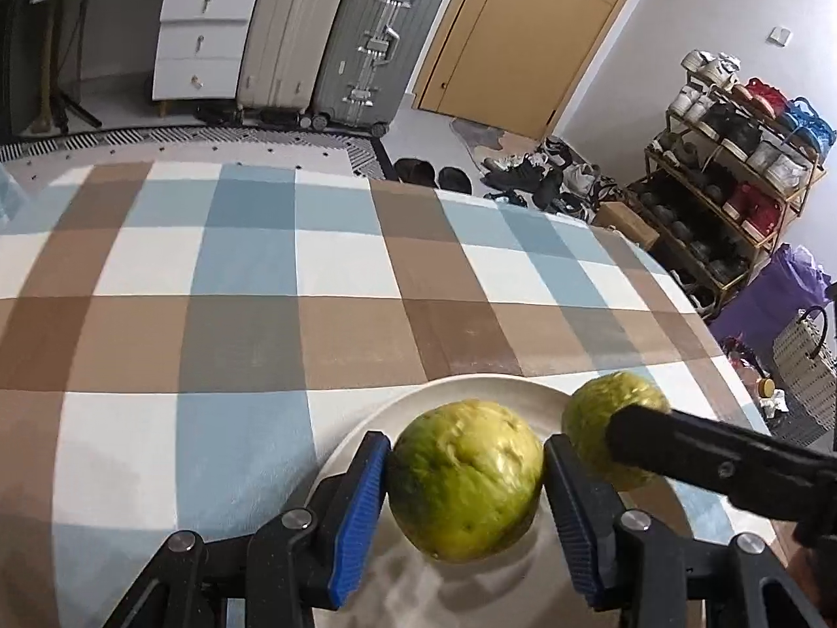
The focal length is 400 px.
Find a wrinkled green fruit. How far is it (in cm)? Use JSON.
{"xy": [463, 472], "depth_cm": 9.9}
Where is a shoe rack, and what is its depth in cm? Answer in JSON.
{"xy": [732, 227], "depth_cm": 140.2}
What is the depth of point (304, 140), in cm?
149.1
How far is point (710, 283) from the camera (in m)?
1.53
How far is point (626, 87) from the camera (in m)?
2.31
